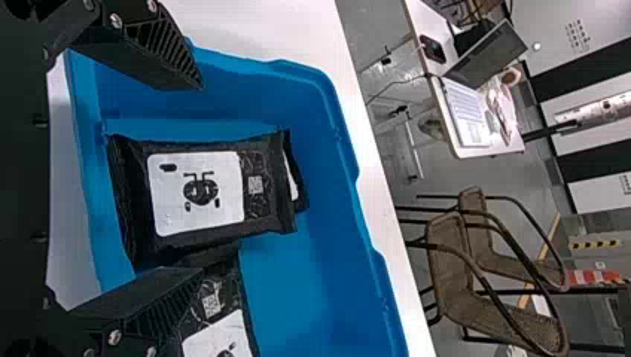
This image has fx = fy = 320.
1. I need the width of the white label at (182, 216).
about 2.5in
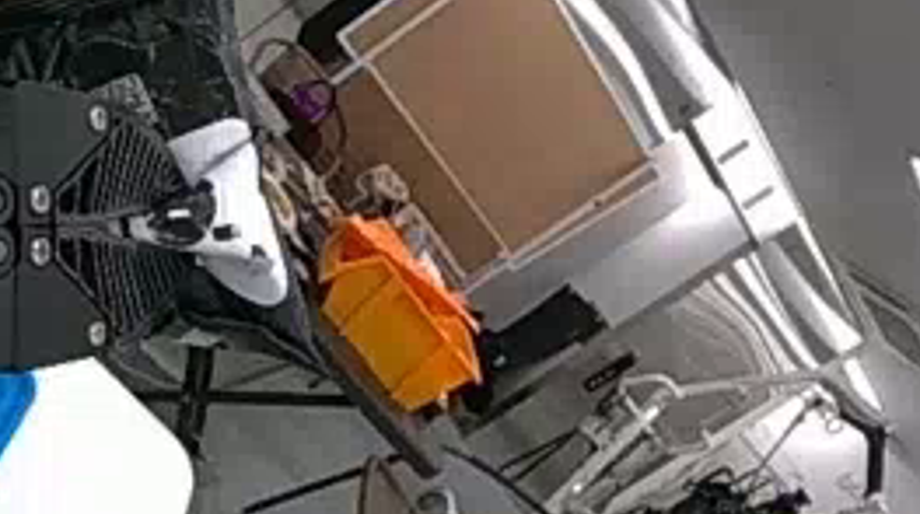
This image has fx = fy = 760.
2. I need the width of the orange plastic bin.
about 7.3in
